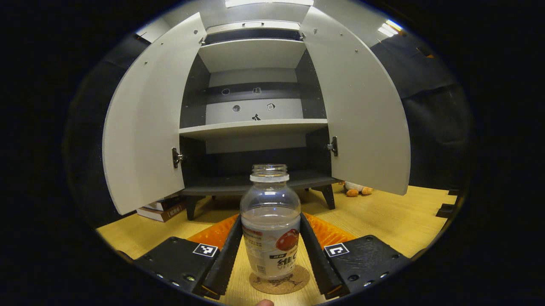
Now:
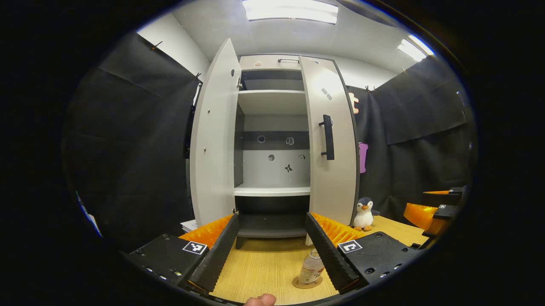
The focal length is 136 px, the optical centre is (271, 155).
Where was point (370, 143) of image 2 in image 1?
hidden
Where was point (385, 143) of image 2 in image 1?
hidden
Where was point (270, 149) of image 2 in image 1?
[235, 100]
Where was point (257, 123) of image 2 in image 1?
[223, 78]
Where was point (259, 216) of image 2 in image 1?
[223, 177]
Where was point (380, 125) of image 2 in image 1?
hidden
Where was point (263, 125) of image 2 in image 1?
[229, 79]
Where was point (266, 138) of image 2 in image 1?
[231, 90]
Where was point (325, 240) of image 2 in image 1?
on the gripper
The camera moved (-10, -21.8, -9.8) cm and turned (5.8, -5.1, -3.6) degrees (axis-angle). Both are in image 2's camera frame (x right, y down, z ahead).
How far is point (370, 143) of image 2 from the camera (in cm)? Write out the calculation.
In image 1: hidden, so can't triangulate
Depth by eye: about 103.5 cm
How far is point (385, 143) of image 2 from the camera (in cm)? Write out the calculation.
In image 1: hidden, so can't triangulate
Depth by eye: about 102.4 cm
